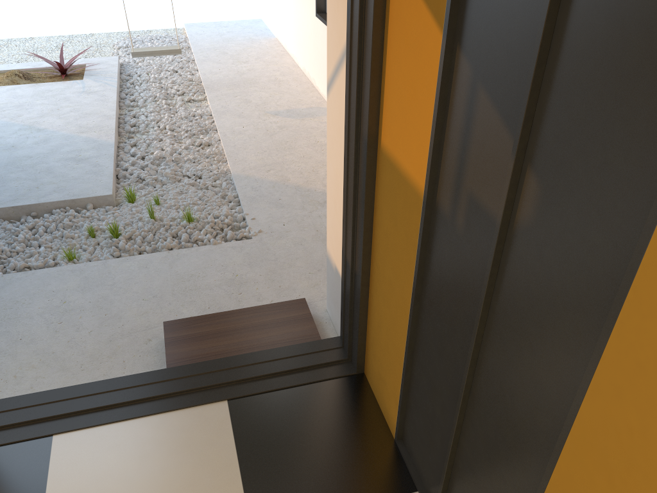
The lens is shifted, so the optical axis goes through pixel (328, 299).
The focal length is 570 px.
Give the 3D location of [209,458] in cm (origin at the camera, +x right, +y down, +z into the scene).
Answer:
(-44, 58, 208)

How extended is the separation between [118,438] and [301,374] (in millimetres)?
759

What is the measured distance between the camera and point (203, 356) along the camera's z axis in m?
2.54

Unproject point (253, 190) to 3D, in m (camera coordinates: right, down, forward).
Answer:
(-0.53, -0.77, 3.99)

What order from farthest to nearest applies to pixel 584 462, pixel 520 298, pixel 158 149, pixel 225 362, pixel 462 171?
pixel 158 149 > pixel 225 362 > pixel 462 171 > pixel 520 298 > pixel 584 462

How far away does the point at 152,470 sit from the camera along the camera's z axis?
204cm

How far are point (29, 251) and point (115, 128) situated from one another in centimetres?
175

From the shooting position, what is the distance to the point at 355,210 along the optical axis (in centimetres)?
201

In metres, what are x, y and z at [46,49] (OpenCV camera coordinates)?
(-3.46, -3.07, 6.95)

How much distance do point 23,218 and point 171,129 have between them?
5.48 ft

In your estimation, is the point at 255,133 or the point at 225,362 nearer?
the point at 225,362

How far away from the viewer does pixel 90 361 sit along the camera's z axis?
8.71 ft

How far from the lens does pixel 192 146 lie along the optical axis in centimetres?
463

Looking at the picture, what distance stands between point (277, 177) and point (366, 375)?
2192mm

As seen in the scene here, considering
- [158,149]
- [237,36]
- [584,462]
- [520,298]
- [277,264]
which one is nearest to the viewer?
[584,462]

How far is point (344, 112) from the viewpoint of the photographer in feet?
6.82

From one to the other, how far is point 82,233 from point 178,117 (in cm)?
199

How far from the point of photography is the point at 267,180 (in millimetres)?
4115

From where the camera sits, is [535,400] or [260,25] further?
[260,25]

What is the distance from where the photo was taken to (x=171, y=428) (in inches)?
86.1

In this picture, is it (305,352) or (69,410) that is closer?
(69,410)

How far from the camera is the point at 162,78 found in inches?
237

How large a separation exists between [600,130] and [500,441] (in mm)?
774
